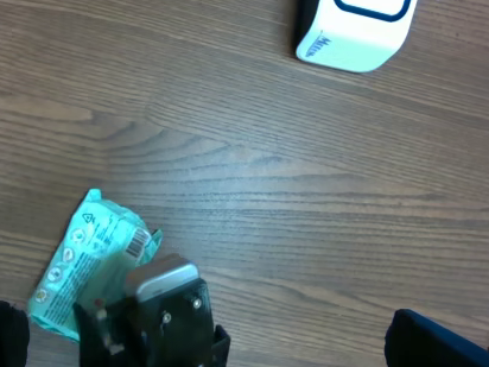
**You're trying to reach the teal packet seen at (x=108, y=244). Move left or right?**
Left.

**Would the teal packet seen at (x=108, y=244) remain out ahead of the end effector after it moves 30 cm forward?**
No.

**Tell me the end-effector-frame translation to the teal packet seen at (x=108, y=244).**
Left by 8.1 cm, down by 11.6 cm, forward by 20.8 cm.

